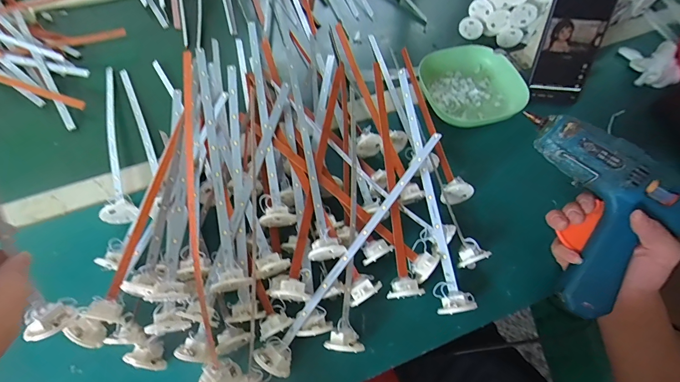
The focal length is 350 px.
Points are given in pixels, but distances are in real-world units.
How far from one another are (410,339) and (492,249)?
0.15 meters

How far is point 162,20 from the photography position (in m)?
0.63

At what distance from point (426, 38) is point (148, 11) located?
50.7cm

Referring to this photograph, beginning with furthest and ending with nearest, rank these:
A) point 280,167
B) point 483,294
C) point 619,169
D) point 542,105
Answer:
point 542,105 → point 280,167 → point 483,294 → point 619,169

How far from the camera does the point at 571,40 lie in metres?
0.47

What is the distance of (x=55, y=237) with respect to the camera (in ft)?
1.33

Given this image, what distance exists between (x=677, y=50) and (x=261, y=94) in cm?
61.9

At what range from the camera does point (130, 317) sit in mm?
350

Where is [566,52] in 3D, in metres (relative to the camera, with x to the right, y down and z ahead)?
(0.309, -0.189, 0.479)

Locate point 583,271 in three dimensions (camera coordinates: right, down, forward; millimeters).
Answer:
(239, 79, 345)

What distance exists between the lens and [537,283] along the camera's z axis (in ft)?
1.27

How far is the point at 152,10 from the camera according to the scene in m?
0.64

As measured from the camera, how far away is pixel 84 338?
0.34 metres

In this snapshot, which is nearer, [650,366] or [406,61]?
[650,366]

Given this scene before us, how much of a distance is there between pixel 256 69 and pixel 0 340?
35.8cm

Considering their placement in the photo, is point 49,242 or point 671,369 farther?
point 49,242

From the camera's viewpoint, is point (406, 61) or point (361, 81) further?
point (406, 61)

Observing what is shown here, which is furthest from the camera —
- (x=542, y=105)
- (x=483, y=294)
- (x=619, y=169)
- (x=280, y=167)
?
(x=542, y=105)

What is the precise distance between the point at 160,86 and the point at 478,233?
525mm

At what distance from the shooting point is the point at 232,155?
0.40 meters

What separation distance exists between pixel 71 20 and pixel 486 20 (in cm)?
73.5

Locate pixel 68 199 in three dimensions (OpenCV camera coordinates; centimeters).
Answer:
(-34.1, 1.1, 44.1)

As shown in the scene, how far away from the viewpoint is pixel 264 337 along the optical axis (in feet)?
1.12
